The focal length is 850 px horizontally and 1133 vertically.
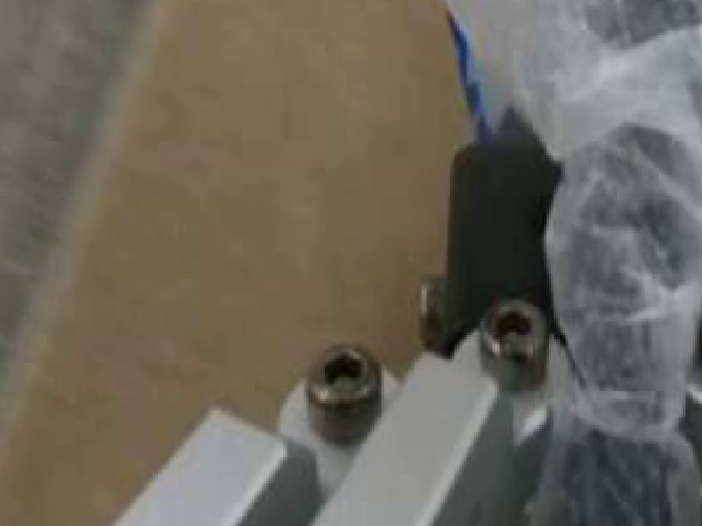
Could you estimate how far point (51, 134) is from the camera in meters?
0.46

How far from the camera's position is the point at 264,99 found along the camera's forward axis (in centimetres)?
45.7

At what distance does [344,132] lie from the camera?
17.83 inches

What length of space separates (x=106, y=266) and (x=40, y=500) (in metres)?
0.08

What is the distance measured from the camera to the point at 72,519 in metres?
0.40

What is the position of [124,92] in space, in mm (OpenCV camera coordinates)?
(-115, -67, 458)

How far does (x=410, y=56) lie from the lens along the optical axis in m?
0.47

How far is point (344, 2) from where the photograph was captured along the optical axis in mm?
475

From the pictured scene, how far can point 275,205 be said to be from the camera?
44.2 centimetres

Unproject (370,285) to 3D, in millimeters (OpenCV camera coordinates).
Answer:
(12, 8, 430)

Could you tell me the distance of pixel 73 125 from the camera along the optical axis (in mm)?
457

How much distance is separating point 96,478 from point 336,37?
0.20 meters

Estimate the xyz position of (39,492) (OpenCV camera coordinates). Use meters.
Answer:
(-0.133, 0.073, 0.406)

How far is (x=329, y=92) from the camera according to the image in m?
0.46
